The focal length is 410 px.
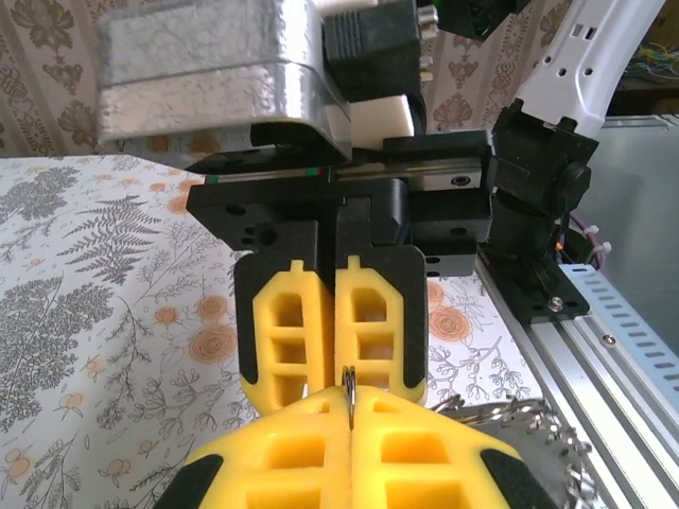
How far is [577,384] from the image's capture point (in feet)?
1.07

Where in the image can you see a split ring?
(349,391)

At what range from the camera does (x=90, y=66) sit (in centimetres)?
55.0

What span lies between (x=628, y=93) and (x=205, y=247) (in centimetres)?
84.2

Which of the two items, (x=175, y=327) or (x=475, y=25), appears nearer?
(x=475, y=25)

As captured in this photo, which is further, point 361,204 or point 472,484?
point 361,204

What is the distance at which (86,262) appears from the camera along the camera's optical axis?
0.41 m

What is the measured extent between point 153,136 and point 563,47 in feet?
1.13

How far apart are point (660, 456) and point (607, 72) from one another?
28.1 cm

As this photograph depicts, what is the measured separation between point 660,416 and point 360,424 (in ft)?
1.13

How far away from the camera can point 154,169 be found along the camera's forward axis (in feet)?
1.81

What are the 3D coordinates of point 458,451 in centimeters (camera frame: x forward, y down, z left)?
(6.4, 3.0, -1.8)

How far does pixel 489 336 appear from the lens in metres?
0.36

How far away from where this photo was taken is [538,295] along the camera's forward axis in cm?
38.8

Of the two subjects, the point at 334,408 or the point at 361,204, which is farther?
the point at 361,204

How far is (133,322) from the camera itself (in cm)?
35.4

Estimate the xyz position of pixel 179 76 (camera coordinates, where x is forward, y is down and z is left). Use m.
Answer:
(0.071, -0.031, 0.028)

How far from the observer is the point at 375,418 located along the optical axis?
0.07 meters
